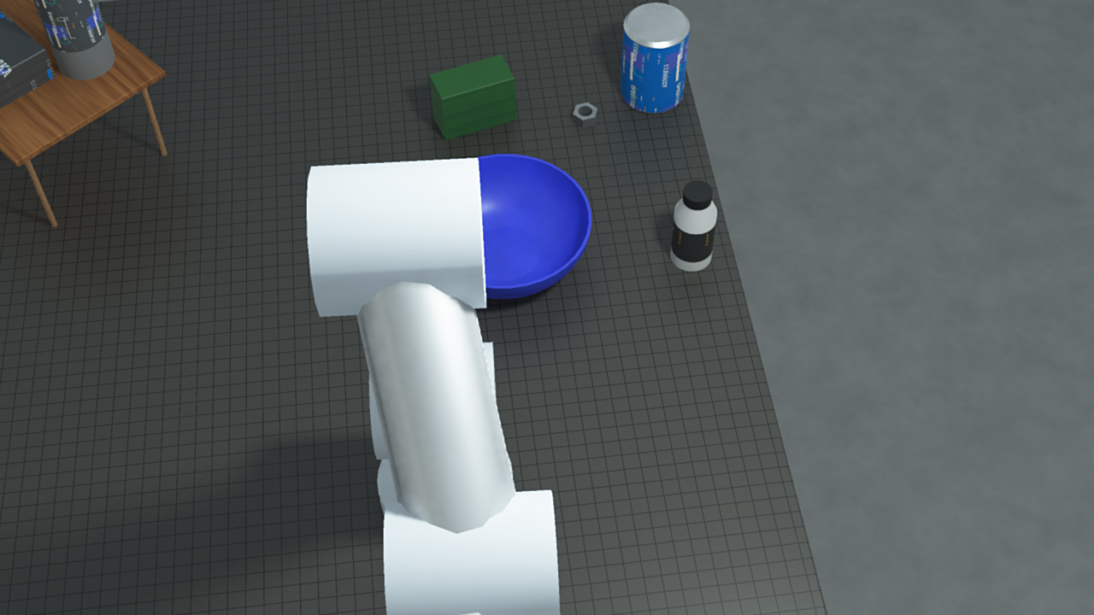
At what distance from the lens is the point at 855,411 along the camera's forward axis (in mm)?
2182

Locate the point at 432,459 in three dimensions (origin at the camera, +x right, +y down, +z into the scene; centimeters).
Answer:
(-7.0, 9.3, 89.0)

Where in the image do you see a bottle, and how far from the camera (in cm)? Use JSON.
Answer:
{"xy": [694, 227], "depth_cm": 149.4}

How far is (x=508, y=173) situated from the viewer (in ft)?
5.204

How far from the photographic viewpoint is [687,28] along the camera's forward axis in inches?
63.88

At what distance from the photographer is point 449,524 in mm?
889

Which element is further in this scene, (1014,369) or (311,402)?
(1014,369)

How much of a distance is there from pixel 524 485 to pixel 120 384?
1.398ft

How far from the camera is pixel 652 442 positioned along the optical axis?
142.3 centimetres

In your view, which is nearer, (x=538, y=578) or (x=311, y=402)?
(x=538, y=578)

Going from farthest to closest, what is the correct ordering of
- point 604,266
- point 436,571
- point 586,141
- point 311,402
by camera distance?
point 586,141 → point 604,266 → point 311,402 → point 436,571

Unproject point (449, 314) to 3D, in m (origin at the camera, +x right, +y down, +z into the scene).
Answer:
(-0.060, 0.004, 0.898)

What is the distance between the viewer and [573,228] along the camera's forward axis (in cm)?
155.5

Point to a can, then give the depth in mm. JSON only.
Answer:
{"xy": [654, 57], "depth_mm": 1619}

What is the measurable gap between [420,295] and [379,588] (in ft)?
1.703

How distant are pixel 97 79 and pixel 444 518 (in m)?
0.861

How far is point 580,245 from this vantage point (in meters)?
1.528

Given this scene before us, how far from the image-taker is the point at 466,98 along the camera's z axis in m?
1.631

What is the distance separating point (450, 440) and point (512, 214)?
726 millimetres
